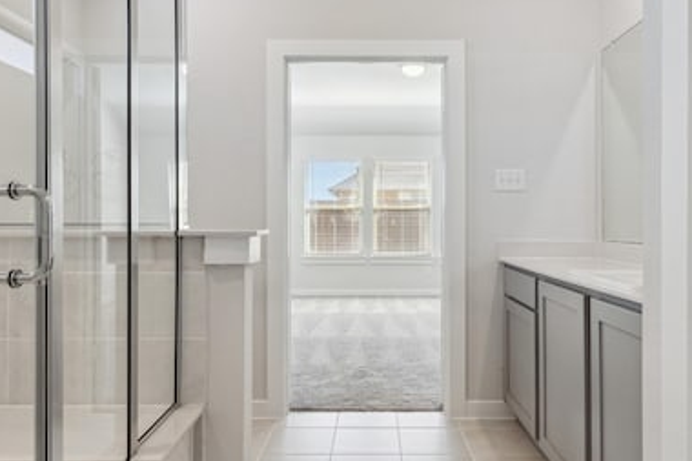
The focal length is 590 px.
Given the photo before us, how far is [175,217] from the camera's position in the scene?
74.1 inches

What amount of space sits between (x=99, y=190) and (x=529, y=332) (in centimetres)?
198

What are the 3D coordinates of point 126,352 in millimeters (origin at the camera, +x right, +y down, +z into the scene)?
(-589, 329, 1614)

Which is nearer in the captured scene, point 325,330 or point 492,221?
point 492,221

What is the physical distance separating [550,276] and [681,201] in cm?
123

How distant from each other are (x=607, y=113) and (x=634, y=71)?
42 cm

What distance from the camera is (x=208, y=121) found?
132 inches

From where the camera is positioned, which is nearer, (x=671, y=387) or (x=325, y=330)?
(x=671, y=387)

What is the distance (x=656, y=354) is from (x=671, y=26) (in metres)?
0.69

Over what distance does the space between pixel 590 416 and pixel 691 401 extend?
871mm

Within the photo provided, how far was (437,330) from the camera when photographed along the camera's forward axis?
234 inches

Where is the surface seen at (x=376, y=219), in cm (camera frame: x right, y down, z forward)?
(47, -17, 878)

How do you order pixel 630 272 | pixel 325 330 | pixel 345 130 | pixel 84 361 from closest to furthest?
pixel 84 361
pixel 630 272
pixel 325 330
pixel 345 130

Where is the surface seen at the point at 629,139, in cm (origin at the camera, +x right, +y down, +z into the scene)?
(141, -45, 285)

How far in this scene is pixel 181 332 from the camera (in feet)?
6.07

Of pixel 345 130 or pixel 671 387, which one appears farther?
pixel 345 130

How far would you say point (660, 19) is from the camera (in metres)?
1.23

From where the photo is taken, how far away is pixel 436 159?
864 centimetres

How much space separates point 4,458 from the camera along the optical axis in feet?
4.21

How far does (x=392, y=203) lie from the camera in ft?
28.7

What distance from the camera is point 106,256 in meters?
1.56

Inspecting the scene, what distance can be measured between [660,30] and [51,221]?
4.42 feet

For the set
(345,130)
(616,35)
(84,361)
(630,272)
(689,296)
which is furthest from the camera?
(345,130)
